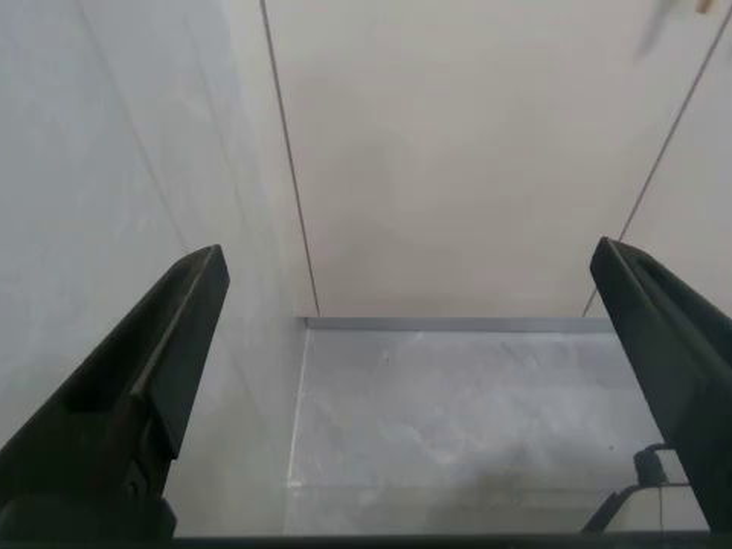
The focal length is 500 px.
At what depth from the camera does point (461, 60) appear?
17.85 inches

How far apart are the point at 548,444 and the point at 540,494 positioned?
0.238ft

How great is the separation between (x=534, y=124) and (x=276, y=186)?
0.937 ft

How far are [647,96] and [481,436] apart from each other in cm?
46.2

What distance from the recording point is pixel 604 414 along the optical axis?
2.294 ft

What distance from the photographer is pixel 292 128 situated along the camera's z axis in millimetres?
518

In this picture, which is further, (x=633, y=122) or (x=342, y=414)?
(x=342, y=414)

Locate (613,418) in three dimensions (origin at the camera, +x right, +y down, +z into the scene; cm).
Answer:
(35.2, 20.5, 69.5)

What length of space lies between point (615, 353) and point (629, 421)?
4.93 inches

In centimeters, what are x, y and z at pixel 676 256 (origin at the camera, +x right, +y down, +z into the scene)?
(39.6, -2.2, 62.4)

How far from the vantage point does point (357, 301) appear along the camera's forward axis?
72.6 cm

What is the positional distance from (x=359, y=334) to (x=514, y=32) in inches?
19.87

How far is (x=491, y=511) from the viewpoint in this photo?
2.012 ft

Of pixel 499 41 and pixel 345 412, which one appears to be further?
pixel 345 412

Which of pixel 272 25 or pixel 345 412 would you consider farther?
pixel 345 412

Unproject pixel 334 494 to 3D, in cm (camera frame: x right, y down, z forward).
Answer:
(-4.0, 28.8, 64.7)

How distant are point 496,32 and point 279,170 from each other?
26.1 centimetres

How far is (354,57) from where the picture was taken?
0.46 meters

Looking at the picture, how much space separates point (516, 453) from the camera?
661mm

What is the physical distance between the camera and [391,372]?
0.76 meters

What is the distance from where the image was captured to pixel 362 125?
511 millimetres
